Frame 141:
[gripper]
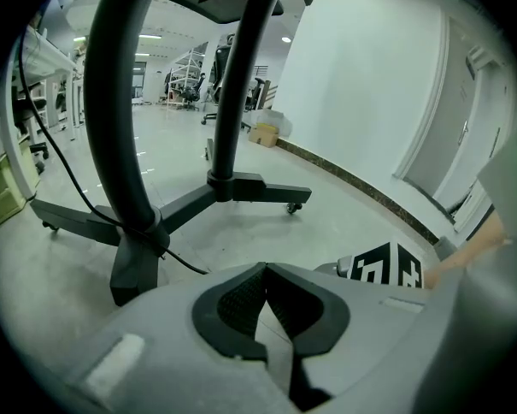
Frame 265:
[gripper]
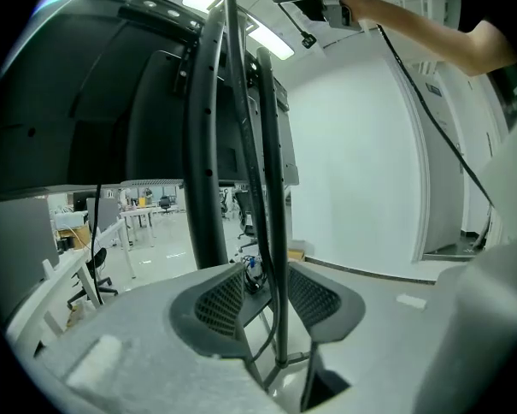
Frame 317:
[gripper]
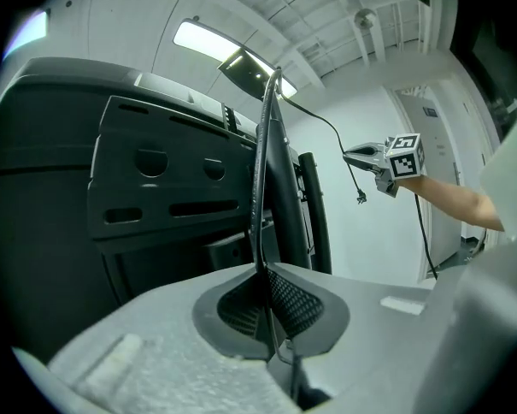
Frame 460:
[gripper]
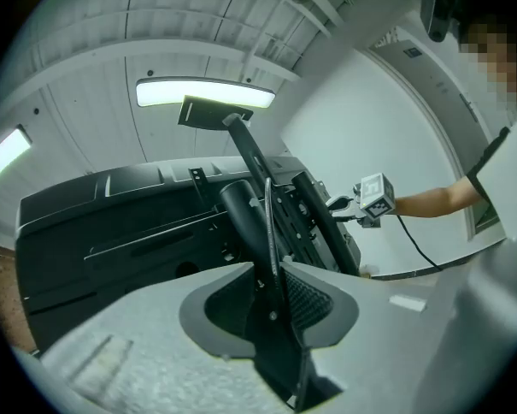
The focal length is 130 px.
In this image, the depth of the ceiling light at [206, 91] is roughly 0.719 meters.
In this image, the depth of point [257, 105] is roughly 1.052 meters.
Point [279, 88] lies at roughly 1.328 meters from the camera.
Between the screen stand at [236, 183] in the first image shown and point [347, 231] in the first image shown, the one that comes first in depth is the screen stand at [236, 183] in the first image shown.
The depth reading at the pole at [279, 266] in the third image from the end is 0.340 meters.
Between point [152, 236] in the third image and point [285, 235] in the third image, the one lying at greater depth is point [285, 235] in the third image.
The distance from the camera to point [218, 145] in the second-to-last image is 0.144 meters.
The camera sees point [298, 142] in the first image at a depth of 1.182 meters.
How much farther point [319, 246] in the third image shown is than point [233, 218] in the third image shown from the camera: 0.206 meters.
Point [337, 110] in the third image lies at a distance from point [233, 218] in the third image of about 1.701 meters.
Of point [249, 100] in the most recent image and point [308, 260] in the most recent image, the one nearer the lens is point [308, 260] in the most recent image.
